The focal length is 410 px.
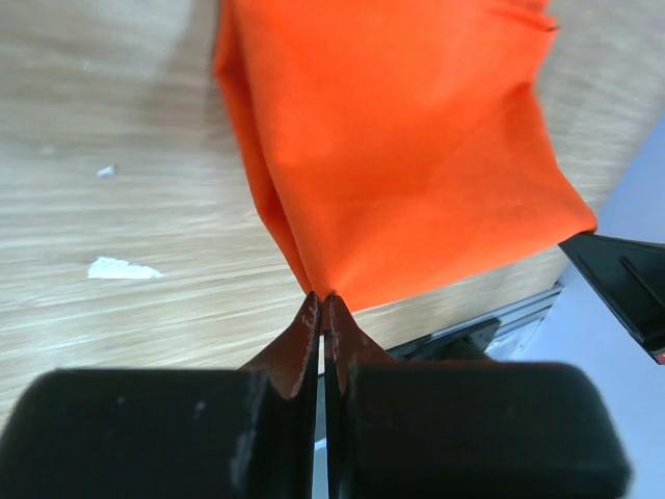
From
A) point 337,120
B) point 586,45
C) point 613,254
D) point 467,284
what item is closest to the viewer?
point 337,120

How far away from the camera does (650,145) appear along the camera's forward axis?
567mm

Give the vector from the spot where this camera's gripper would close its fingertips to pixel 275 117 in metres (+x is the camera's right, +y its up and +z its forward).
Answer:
(-0.023, 0.079, 0.037)

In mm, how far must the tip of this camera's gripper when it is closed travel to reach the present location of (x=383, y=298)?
36

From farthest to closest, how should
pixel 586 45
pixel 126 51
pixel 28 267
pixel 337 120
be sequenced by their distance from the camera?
pixel 586 45, pixel 337 120, pixel 28 267, pixel 126 51

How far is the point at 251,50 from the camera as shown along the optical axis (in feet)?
0.565

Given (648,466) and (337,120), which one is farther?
(648,466)

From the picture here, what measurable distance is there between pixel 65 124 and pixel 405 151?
16.8 cm

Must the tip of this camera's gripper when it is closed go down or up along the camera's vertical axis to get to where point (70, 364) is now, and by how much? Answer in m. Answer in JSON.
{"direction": "down", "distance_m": 0.041}

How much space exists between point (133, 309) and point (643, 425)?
0.767 m

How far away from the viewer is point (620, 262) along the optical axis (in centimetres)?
26.3

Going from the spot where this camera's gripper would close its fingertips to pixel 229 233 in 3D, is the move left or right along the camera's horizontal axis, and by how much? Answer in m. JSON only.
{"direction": "left", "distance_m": 0.056}

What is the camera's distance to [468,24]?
24.3cm

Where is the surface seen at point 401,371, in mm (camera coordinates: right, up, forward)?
(6, -10, 34)

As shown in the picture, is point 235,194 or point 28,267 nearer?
point 28,267

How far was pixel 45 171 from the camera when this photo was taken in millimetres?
161

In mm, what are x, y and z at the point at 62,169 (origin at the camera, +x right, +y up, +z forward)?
(-110, 33, 164)

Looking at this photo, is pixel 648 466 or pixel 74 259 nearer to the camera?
pixel 74 259

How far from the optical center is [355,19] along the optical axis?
0.198m

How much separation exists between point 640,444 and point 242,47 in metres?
0.807

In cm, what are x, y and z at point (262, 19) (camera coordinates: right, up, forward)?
(-3.0, 9.9, 17.2)

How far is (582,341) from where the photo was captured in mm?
700

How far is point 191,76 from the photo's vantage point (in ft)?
0.572

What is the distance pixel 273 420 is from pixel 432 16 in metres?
0.242

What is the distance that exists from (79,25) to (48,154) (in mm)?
50

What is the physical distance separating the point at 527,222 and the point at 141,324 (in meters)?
0.229

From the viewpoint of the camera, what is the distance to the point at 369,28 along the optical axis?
0.205 metres
